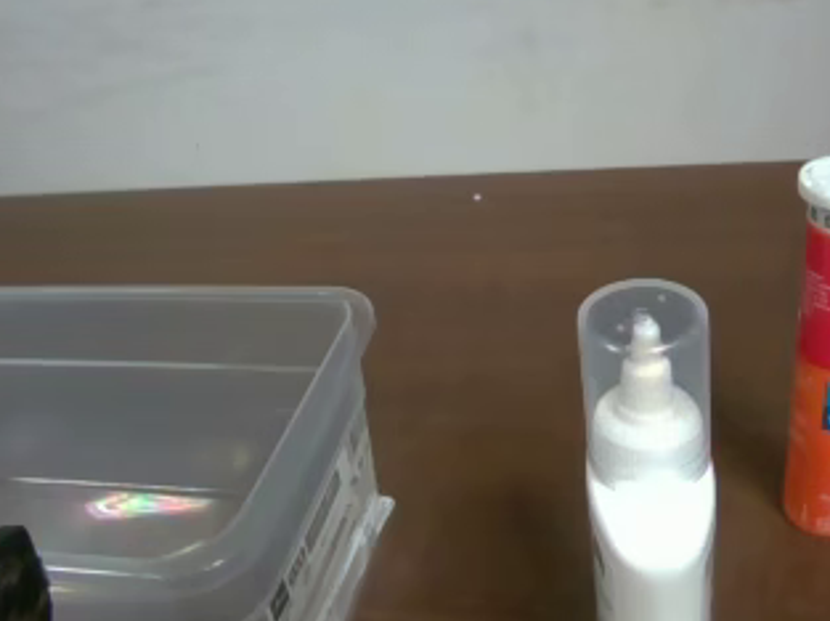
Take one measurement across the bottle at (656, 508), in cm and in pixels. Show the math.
True size ≈ 2.9 cm
Endpoints: (593, 512), (715, 506)
Size in the image = √((715 - 593)² + (512 - 506)²) = 122 px
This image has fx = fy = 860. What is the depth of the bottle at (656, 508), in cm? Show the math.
Depth = focal length × true size / size in the image = 860 × 2.9 / 122 = 20.4 cm
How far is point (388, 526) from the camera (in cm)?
34.1
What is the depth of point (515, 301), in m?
0.482
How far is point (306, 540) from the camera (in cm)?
25.5
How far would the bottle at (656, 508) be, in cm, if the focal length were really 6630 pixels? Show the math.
Depth = focal length × true size / size in the image = 6630 × 2.9 / 122 = 157.6 cm
